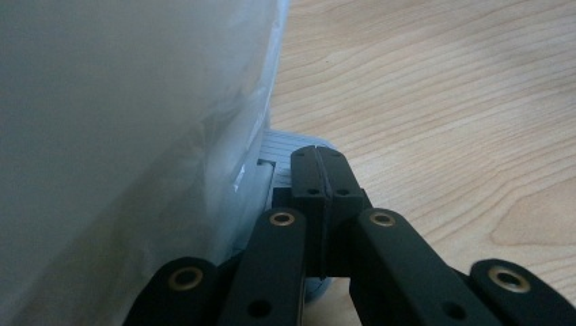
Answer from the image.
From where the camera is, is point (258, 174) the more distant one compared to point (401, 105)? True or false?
False.

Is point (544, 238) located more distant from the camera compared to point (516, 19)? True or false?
False.

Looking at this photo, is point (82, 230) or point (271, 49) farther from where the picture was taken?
point (271, 49)

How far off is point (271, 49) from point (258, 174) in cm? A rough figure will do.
11

